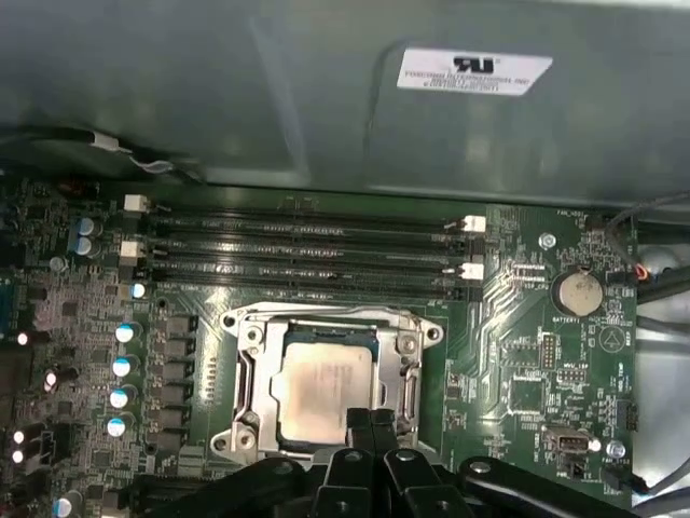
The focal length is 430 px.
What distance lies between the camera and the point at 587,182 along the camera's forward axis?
168mm

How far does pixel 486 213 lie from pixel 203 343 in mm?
145

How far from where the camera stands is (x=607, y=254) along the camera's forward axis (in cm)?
20.1

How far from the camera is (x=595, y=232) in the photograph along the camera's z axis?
0.661ft

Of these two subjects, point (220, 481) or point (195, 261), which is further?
point (195, 261)

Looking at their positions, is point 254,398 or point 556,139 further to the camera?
point 254,398

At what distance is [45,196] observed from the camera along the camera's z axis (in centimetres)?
20.0

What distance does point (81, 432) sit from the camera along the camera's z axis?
19.3 centimetres

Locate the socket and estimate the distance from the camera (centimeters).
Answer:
[325,378], 18.8 centimeters

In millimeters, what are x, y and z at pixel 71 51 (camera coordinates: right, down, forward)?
(-63, -50, 99)

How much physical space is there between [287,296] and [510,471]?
120 millimetres

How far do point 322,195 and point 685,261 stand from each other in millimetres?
187

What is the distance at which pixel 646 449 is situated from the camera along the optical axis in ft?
0.683

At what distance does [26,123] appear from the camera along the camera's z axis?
0.464ft

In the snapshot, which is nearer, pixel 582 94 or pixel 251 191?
pixel 582 94

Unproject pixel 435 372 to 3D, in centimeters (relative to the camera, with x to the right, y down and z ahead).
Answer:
(4.3, 5.0, 19.7)

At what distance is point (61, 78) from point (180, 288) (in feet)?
0.343

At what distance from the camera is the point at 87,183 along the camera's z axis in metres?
0.200
